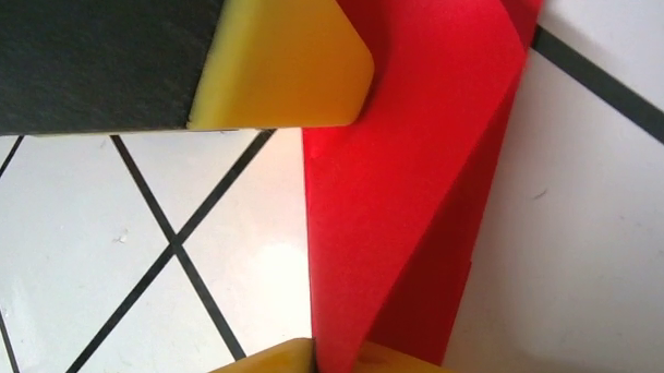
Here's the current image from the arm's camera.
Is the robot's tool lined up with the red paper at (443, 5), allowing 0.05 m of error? Nope
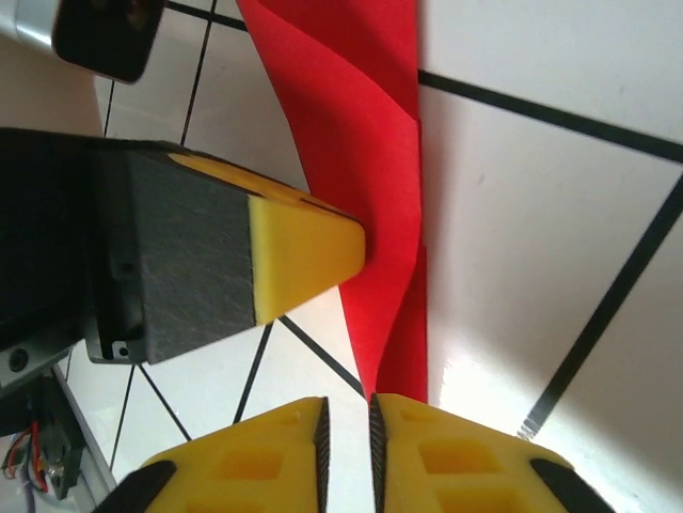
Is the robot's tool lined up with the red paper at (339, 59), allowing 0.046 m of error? Nope
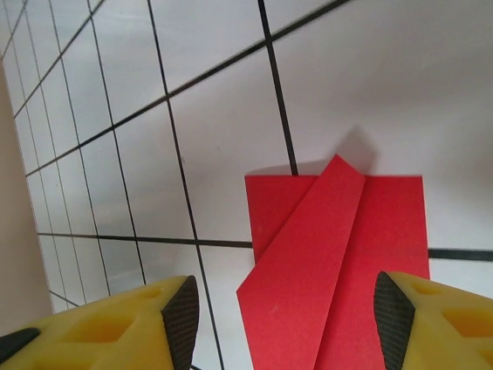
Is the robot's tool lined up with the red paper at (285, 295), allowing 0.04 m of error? Nope
